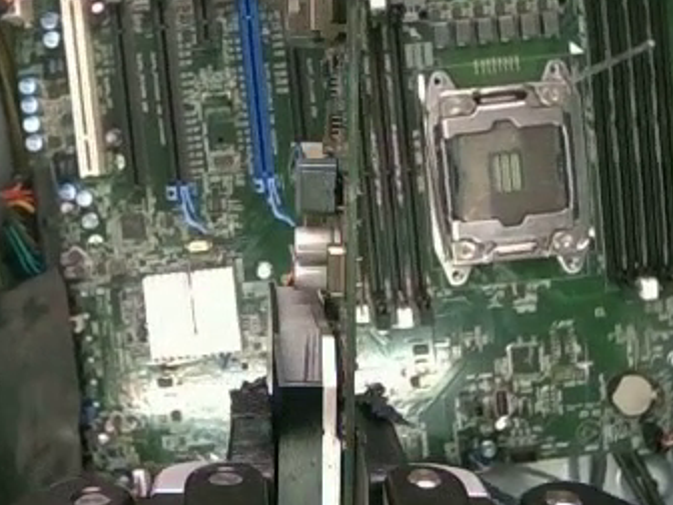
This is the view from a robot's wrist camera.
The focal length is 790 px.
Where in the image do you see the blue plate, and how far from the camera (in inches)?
I can't see the blue plate here.
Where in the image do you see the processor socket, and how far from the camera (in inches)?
column 507, row 163, 15.0 in
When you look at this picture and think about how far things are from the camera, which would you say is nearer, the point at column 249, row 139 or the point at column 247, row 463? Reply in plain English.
The point at column 247, row 463 is closer to the camera.
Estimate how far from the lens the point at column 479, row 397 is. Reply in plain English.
15.8 in, roughly.
